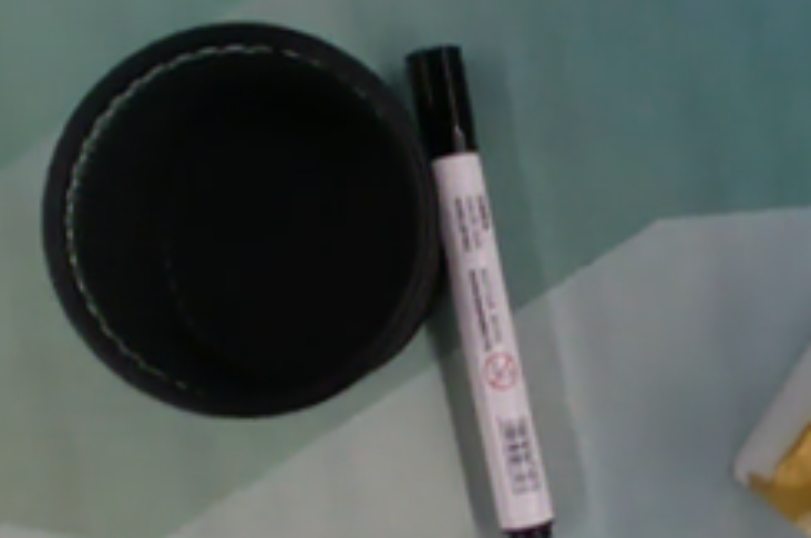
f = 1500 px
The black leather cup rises 3.7 inches from the bed.
